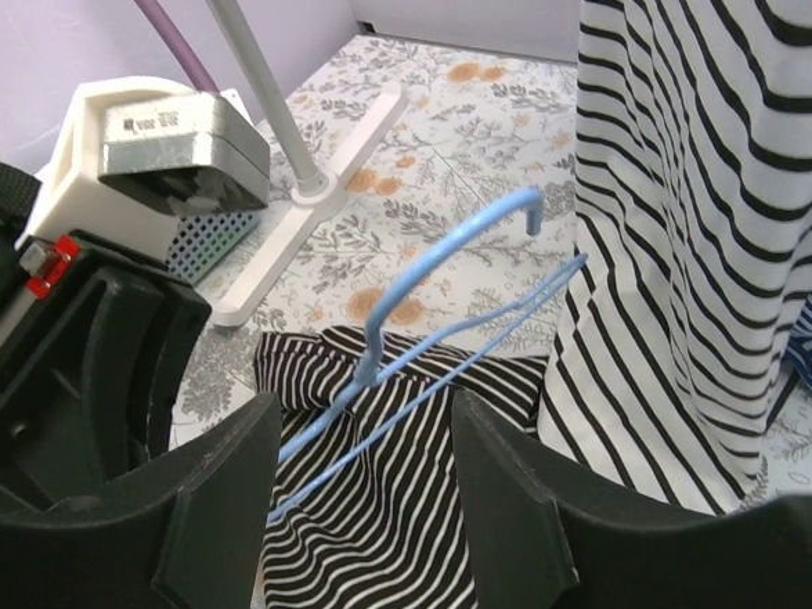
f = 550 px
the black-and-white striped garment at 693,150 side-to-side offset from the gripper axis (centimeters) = 13.0 to the right
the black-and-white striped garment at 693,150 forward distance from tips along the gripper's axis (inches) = 4.5
